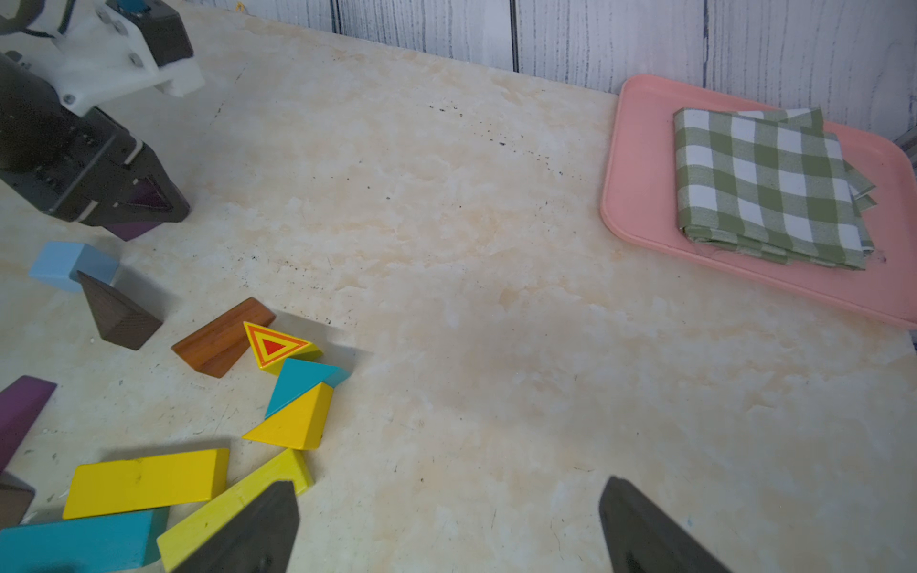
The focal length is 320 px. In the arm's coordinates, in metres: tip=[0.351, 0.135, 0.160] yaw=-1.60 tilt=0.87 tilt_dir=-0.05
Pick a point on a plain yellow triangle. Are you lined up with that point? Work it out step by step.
Plain yellow triangle: pixel (294, 428)
Spot straight below the gripper: (448, 467)
Gap right in the picture ≈ -0.102 m
Gap up in the picture ≈ 0.022 m
Picture right, in the arm's axes = (cos(yaw), sin(yaw)) = (cos(-1.60), sin(-1.60)) = (-0.029, -1.000)
Picture up, in the arm's axes = (-sin(yaw), cos(yaw)) = (1.000, -0.029)
Move = gap right · picture right + gap up · picture up = -0.102 · (-0.029, -1.000) + 0.022 · (1.000, -0.029) = (0.025, 0.101) m
New position = tip + move = (0.351, 0.135) + (0.025, 0.101) = (0.376, 0.236) m
Distance to move = √(0.025² + 0.101²) = 0.104 m
Lined up (within 0.02 m)? 0.104 ≥ 0.02, so no
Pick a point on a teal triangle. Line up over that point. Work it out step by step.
Teal triangle: pixel (303, 375)
Spot straight below the gripper: (448, 467)
Gap right in the picture ≈ -0.101 m
Gap up in the picture ≈ 0.054 m
Picture right, in the arm's axes = (cos(yaw), sin(yaw)) = (cos(-1.60), sin(-1.60)) = (-0.029, -1.000)
Picture up, in the arm's axes = (-sin(yaw), cos(yaw)) = (1.000, -0.029)
Move = gap right · picture right + gap up · picture up = -0.101 · (-0.029, -1.000) + 0.054 · (1.000, -0.029) = (0.057, 0.099) m
New position = tip + move = (0.351, 0.135) + (0.057, 0.099) = (0.408, 0.234) m
Distance to move = √(0.057² + 0.099²) = 0.114 m
Lined up before the move (within 0.02 m)? 0.114 ≥ 0.02, so no
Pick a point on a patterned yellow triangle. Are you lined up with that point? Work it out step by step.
Patterned yellow triangle: pixel (275, 344)
Spot straight below the gripper: (448, 467)
Gap right in the picture ≈ -0.125 m
Gap up in the picture ≈ 0.074 m
Picture right, in the arm's axes = (cos(yaw), sin(yaw)) = (cos(-1.60), sin(-1.60)) = (-0.029, -1.000)
Picture up, in the arm's axes = (-sin(yaw), cos(yaw)) = (1.000, -0.029)
Move = gap right · picture right + gap up · picture up = -0.125 · (-0.029, -1.000) + 0.074 · (1.000, -0.029) = (0.078, 0.123) m
New position = tip + move = (0.351, 0.135) + (0.078, 0.123) = (0.429, 0.258) m
Distance to move = √(0.078² + 0.123²) = 0.146 m
Lined up (within 0.02 m)? 0.146 ≥ 0.02, so no
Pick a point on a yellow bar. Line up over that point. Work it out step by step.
Yellow bar: pixel (176, 478)
Spot straight below the gripper: (448, 467)
Gap right in the picture ≈ -0.179 m
Gap up in the picture ≈ -0.007 m
Picture right, in the arm's axes = (cos(yaw), sin(yaw)) = (cos(-1.60), sin(-1.60)) = (-0.029, -1.000)
Picture up, in the arm's axes = (-sin(yaw), cos(yaw)) = (1.000, -0.029)
Move = gap right · picture right + gap up · picture up = -0.179 · (-0.029, -1.000) + (-0.007) · (1.000, -0.029) = (-0.002, 0.179) m
New position = tip + move = (0.351, 0.135) + (-0.002, 0.179) = (0.349, 0.314) m
Distance to move = √((-0.002)² + 0.179²) = 0.179 m
Lined up before the move (within 0.02 m)? 0.179 ≥ 0.02, so no
